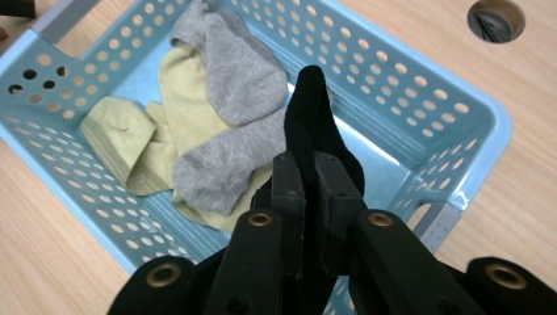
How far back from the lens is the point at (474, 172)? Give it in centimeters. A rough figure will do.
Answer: Its depth is about 16 centimeters.
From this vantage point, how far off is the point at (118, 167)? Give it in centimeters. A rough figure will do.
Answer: I'd estimate 24 centimeters.
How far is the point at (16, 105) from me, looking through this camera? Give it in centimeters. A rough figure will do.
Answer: It's 22 centimeters away.
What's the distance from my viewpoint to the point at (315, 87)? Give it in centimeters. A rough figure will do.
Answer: 16 centimeters.
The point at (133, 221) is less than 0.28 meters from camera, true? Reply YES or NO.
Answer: YES
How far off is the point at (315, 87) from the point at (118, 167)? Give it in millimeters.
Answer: 182 millimeters
